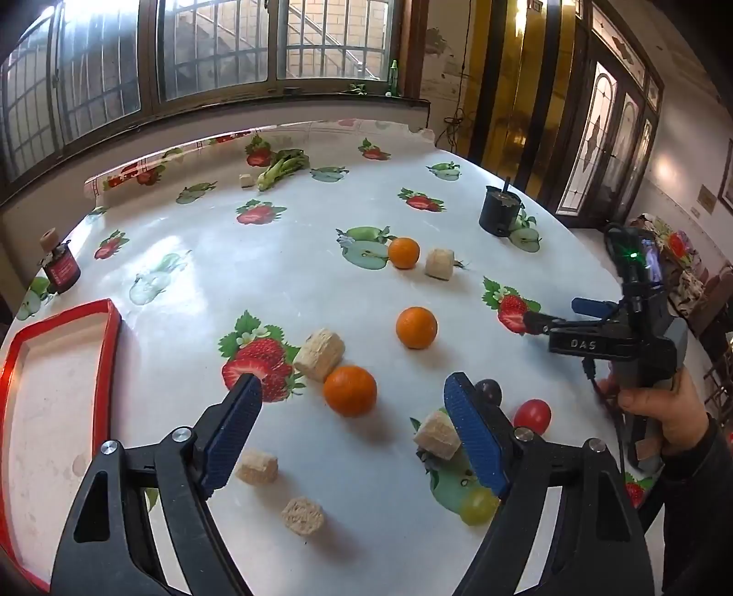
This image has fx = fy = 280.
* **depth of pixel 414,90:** 1111 millimetres
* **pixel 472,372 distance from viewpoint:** 222 millimetres
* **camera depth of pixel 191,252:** 320 millimetres
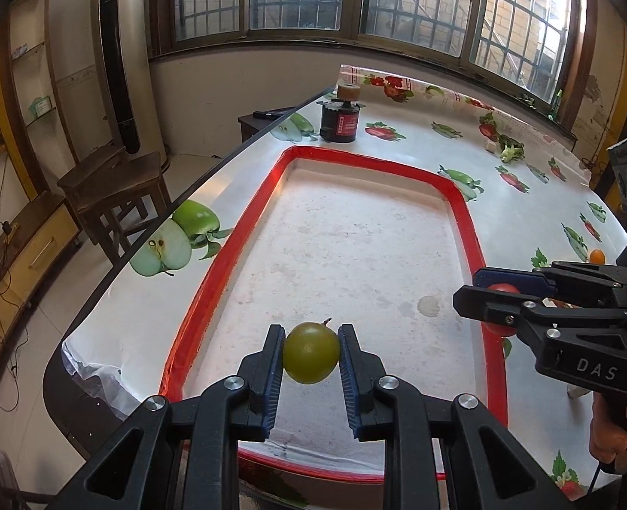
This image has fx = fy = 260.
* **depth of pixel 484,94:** 970 millimetres
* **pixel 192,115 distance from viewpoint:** 1576 millimetres
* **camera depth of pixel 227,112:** 1512 millimetres
